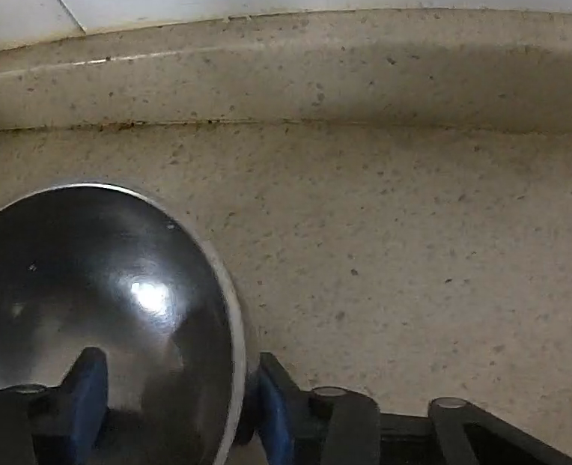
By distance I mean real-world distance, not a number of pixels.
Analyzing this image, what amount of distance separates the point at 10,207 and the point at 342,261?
0.104 meters

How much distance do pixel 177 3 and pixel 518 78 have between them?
0.389 feet

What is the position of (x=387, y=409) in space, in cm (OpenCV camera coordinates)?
(3.2, 5.2, 15.9)

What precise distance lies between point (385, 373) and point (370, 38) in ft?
0.336

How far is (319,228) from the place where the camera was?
0.623 ft

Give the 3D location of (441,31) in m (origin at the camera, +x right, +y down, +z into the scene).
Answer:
(0.051, -0.062, 0.163)

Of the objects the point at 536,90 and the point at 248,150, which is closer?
the point at 536,90

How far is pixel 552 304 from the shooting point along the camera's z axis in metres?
0.161

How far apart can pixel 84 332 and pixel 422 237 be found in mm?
110

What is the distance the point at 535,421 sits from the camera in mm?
147

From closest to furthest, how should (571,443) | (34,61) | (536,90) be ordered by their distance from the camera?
1. (571,443)
2. (536,90)
3. (34,61)

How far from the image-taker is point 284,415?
98 mm

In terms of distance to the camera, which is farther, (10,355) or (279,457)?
(10,355)

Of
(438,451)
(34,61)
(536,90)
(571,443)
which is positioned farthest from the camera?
(34,61)

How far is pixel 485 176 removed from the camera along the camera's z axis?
0.184 metres

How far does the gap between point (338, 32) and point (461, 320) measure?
0.098m

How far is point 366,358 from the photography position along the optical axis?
167 millimetres

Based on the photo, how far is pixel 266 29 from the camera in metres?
0.179

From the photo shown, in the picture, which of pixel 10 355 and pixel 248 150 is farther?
pixel 248 150

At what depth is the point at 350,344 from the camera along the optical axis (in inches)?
6.71

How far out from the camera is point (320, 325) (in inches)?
6.90

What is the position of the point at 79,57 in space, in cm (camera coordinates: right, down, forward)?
(-7.8, -6.9, 19.8)

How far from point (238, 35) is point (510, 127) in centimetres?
10.1
